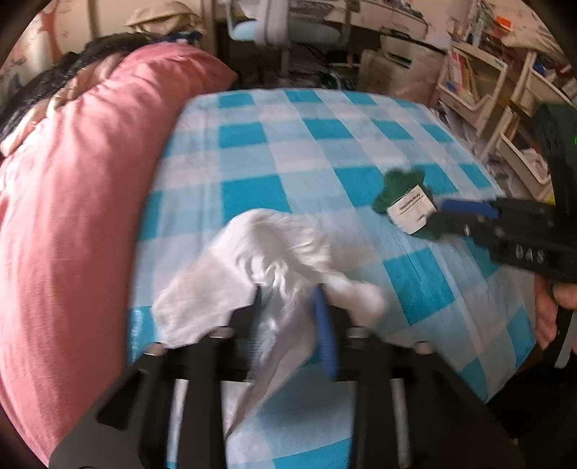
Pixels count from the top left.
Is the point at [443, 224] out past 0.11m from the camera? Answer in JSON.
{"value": true}
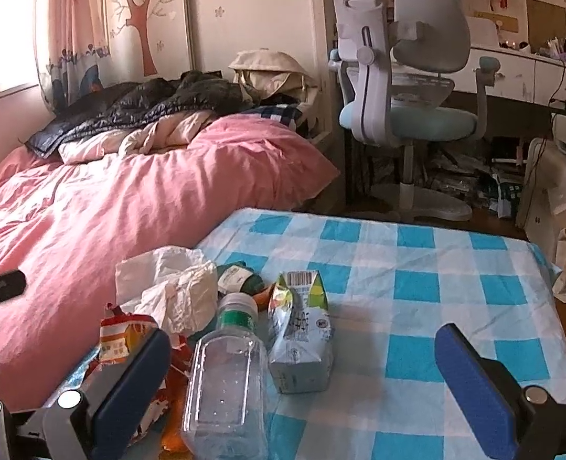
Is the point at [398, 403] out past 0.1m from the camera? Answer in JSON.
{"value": true}
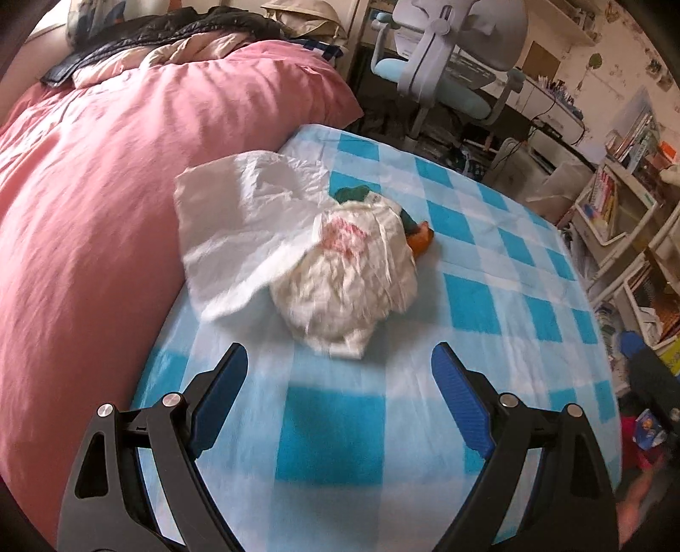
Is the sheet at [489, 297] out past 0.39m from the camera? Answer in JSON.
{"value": false}
